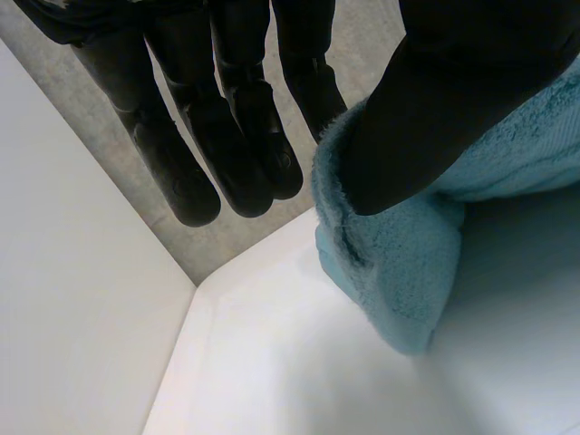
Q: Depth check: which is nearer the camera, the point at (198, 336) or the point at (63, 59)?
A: the point at (198, 336)
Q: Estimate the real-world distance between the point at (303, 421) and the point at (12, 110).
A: 540 mm
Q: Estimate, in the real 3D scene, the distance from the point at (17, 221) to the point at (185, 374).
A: 242 mm
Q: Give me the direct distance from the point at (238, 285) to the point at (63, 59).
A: 467 mm
